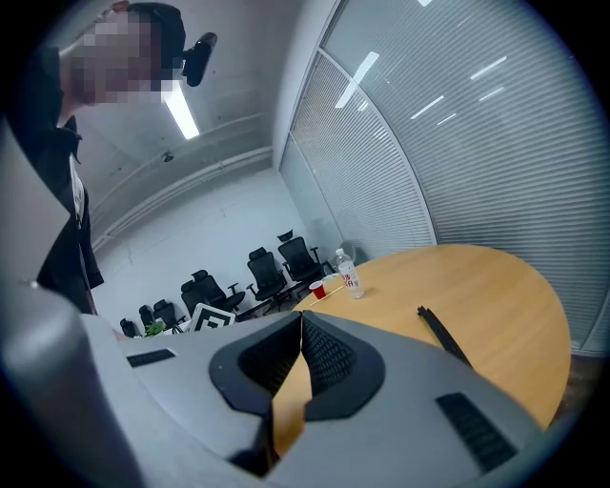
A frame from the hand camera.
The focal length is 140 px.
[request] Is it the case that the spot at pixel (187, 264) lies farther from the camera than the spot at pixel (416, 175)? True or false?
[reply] true
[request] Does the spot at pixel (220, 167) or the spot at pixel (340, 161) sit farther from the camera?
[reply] the spot at pixel (220, 167)
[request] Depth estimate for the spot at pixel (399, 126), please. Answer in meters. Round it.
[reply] approx. 0.6 metres
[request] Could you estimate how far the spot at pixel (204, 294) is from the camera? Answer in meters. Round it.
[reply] approx. 2.2 metres
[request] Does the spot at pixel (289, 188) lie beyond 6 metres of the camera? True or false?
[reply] false
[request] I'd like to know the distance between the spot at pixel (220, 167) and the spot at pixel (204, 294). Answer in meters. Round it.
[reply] approx. 2.3 metres
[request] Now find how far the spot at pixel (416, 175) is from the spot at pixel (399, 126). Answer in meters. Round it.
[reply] approx. 0.3 metres
